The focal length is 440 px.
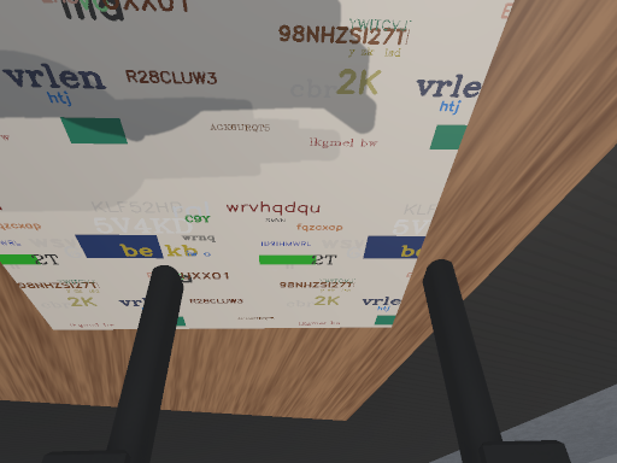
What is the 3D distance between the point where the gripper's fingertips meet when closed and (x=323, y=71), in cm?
6.9

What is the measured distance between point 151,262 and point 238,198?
0.215 feet

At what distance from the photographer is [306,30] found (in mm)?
139

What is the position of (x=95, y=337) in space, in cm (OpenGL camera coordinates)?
(-13.5, -6.7, -27.9)

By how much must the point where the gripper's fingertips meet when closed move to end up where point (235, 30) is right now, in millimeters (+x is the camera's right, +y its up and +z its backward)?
(-21, 76, -2)

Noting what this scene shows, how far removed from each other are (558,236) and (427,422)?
27.5cm

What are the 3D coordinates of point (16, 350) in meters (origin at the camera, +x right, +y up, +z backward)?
(-0.191, -0.078, -0.288)

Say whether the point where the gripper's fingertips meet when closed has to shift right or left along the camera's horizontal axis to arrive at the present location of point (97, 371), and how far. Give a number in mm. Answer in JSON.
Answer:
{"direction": "left", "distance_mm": 150}

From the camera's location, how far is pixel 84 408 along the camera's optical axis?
367 millimetres

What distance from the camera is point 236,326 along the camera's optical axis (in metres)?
0.274

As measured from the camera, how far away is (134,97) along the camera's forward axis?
0.154 m

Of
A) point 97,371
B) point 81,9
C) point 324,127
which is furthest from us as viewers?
point 97,371

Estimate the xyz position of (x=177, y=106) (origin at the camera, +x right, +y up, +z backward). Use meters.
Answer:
(-0.047, 0.045, -0.157)

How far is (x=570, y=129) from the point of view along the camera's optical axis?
171 millimetres

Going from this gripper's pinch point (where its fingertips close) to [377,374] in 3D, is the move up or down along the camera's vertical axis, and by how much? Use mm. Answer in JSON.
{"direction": "down", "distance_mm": 96}

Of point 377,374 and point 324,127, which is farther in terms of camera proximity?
point 377,374

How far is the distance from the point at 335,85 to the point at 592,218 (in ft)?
0.481

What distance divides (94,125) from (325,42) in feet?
0.293

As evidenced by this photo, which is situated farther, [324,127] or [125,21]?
[324,127]

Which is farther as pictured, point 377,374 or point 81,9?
point 377,374

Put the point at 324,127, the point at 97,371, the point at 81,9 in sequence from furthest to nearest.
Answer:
the point at 97,371, the point at 324,127, the point at 81,9

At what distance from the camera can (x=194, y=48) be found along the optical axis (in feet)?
0.464

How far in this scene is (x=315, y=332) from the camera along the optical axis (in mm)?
284

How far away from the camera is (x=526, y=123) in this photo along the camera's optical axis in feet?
0.552

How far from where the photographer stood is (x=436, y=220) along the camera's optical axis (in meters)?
0.207

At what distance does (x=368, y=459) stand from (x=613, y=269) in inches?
15.11
